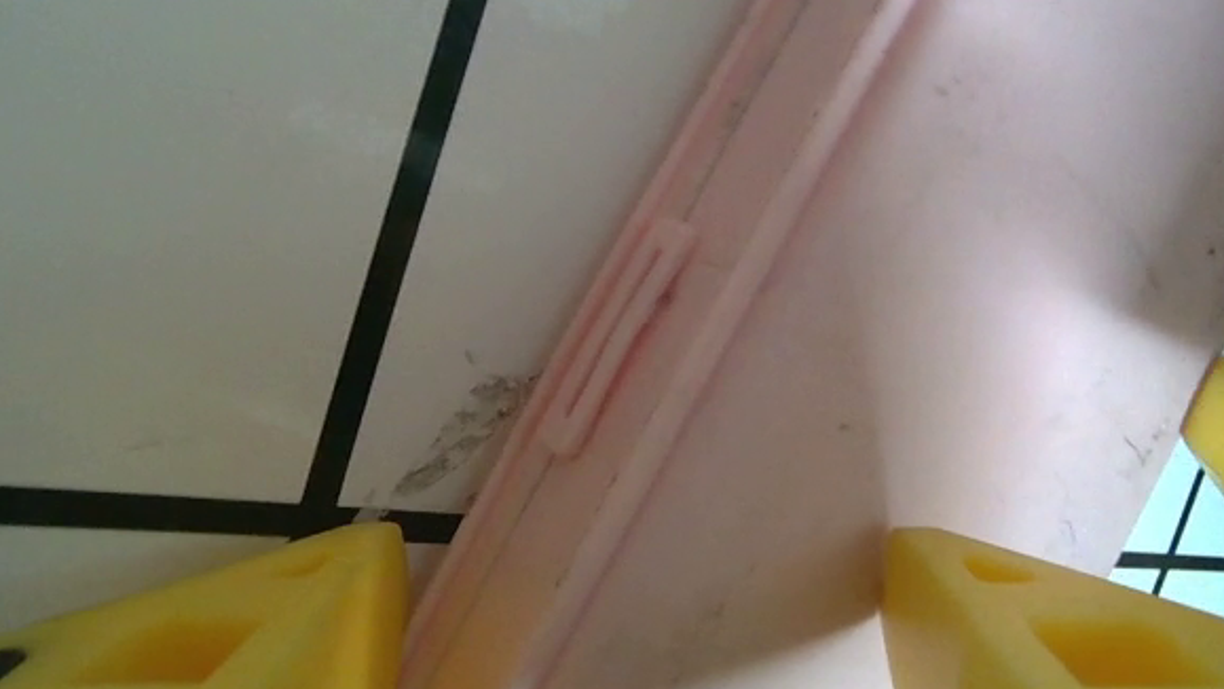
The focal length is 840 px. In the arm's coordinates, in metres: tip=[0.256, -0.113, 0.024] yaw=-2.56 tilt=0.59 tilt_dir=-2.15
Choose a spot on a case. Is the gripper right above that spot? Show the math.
Case: pixel (977, 277)
Where the gripper would land: (647, 565)
Error right in the picture: about 0.034 m
Error up in the picture: about 0.032 m
Picture right, in the arm's axes = (cos(yaw), sin(yaw)) = (cos(-2.56), sin(-2.56)) = (-0.836, -0.549)
Picture up, in the arm's axes = (-sin(yaw), cos(yaw)) = (0.549, -0.836)
Move = error right * picture right + error up * picture up = 0.034 * (-0.836, -0.549) + 0.032 * (0.549, -0.836) = (-0.011, -0.045) m
Goal = tip + move = (0.256, -0.113) + (-0.011, -0.045) = (0.245, -0.158) m
Distance to move = sqrt((-0.011)^2 + (-0.045)^2) = 0.046 m
Lined up (within 0.02 m)? 0.046 >= 0.02, so no
